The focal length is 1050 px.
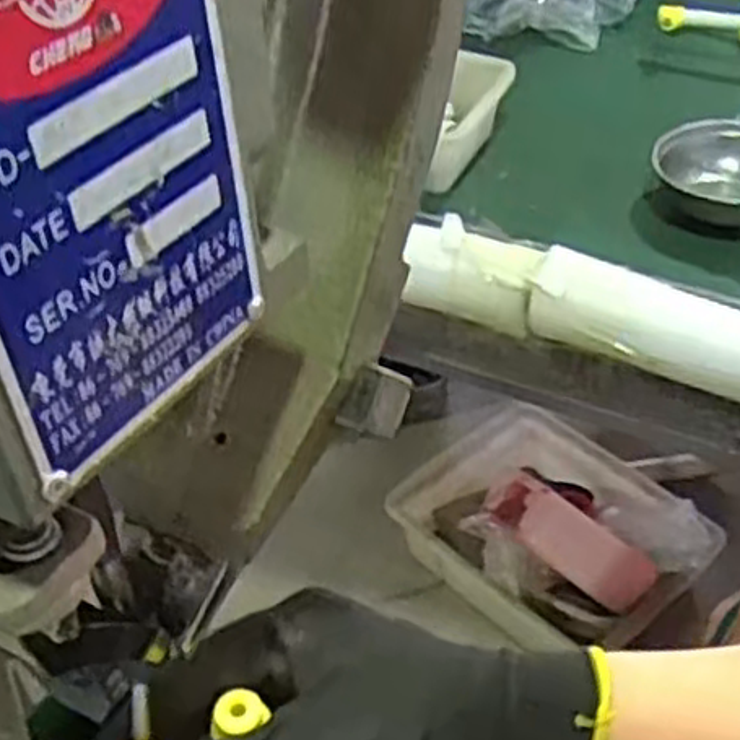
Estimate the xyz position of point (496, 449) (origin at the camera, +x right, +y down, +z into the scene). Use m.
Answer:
(0.239, 0.151, 1.948)

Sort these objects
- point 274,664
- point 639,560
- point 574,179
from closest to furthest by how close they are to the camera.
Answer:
point 274,664 → point 574,179 → point 639,560

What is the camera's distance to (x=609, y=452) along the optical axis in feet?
6.37

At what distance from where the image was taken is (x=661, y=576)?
5.328 feet

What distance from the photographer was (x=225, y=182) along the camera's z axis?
0.22 meters

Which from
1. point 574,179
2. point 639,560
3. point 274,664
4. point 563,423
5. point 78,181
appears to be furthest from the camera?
point 563,423

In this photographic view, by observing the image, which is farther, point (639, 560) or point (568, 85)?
point (639, 560)

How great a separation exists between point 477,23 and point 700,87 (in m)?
0.29

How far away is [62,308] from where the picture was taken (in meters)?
0.20

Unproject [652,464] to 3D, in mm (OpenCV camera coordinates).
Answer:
(550, 183, 1986)

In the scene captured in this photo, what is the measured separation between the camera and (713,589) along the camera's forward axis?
205.8cm

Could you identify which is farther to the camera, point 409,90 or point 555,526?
point 555,526

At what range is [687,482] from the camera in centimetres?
200.2

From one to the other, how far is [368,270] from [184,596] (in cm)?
11.7

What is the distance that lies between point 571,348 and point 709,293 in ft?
0.44

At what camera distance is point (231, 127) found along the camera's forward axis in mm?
221

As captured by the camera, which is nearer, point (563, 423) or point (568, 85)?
point (568, 85)

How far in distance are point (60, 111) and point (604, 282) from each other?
776 millimetres

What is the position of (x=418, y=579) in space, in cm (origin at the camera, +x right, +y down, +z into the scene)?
(9.0, 38.7, 190.2)

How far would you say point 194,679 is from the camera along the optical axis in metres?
0.37

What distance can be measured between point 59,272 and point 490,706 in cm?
22.9

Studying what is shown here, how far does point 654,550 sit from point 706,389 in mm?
855

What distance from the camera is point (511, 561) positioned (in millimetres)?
1640
